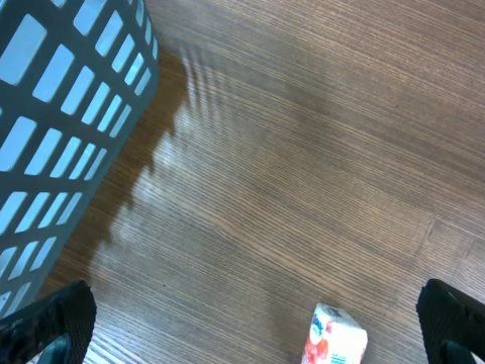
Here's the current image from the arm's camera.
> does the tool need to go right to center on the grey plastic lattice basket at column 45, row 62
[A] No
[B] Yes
[A]
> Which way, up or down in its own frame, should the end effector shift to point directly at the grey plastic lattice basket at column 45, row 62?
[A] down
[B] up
[B]
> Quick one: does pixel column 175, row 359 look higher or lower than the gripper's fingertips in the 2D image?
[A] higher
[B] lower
[B]
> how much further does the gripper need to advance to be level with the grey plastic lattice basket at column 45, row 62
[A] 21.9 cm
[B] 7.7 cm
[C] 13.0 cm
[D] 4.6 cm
[B]
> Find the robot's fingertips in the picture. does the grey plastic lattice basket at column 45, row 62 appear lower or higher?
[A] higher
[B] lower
[A]
